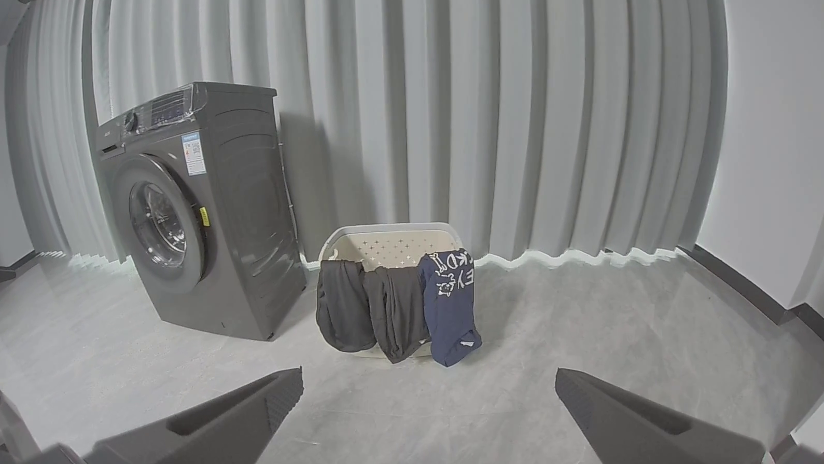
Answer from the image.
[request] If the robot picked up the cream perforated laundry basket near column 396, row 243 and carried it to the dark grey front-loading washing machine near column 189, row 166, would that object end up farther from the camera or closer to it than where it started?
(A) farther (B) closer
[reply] (B)
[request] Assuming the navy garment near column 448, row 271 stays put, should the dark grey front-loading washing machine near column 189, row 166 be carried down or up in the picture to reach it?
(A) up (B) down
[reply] (B)
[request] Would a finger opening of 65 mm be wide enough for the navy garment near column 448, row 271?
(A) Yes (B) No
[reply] (B)
